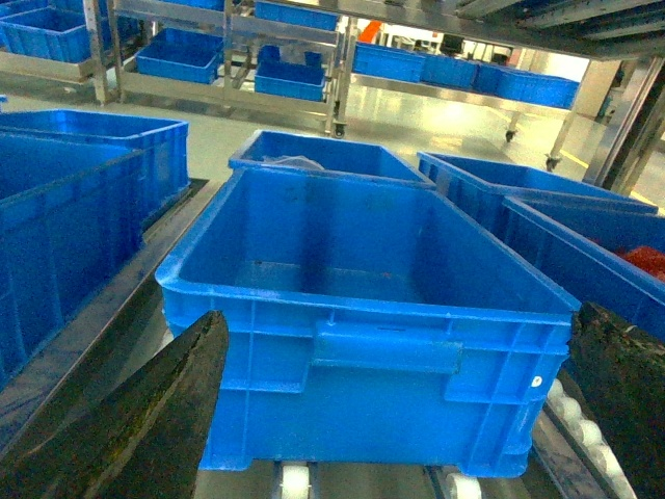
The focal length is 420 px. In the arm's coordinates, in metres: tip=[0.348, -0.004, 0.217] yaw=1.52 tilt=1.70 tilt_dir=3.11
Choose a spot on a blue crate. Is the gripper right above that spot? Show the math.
Blue crate: pixel (353, 312)
Going straight down, the gripper lands: below the image
Gap right in the image ≈ 0.011 m
Gap up in the image ≈ 0.153 m
Image right, in the arm's axes = (cos(yaw), sin(yaw)) = (cos(1.52), sin(1.52)) = (0.051, 0.999)
Image up, in the arm's axes = (-sin(yaw), cos(yaw)) = (-0.999, 0.051)
Move = gap right × image right + gap up × image up = 0.011 × (0.051, 0.999) + 0.153 × (-0.999, 0.051) = (-0.152, 0.019) m
Goal = tip + move = (0.348, -0.004) + (-0.152, 0.019) = (0.196, 0.015) m
Length of the move = √((-0.152)² + 0.019²) = 0.153 m
Lined up (within 0.02 m)? 0.153 ≥ 0.02, so no
